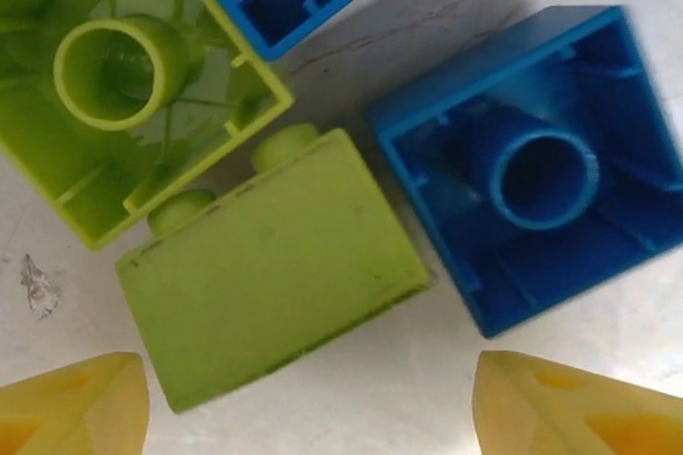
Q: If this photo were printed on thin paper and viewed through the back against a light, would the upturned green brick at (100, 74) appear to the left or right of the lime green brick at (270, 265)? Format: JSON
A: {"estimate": "right"}
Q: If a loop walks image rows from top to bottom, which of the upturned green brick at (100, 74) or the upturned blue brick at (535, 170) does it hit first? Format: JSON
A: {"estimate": "the upturned green brick"}
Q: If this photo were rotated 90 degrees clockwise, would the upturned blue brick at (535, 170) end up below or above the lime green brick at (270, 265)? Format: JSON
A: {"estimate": "below"}
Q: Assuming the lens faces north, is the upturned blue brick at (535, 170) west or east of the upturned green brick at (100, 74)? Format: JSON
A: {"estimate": "east"}
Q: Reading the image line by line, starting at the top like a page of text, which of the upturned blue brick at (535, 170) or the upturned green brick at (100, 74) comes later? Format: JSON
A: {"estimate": "the upturned blue brick"}
